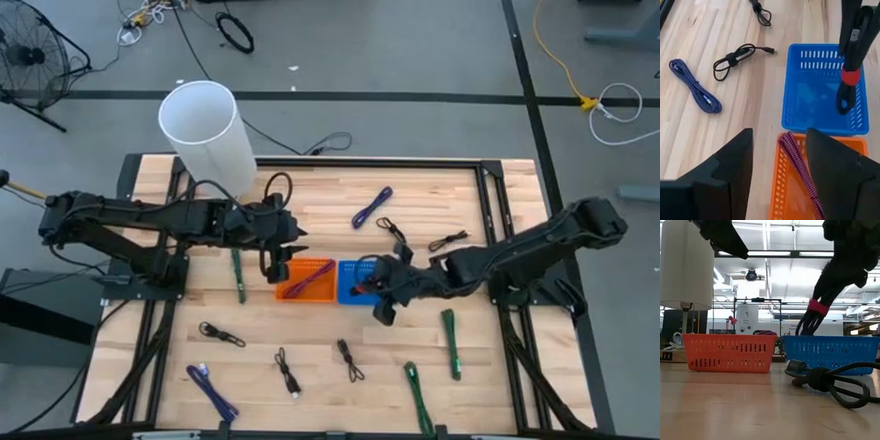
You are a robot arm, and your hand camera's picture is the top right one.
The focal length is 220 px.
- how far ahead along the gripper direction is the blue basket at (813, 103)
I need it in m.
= 0.249
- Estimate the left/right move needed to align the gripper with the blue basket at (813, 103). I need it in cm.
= right: 7.8
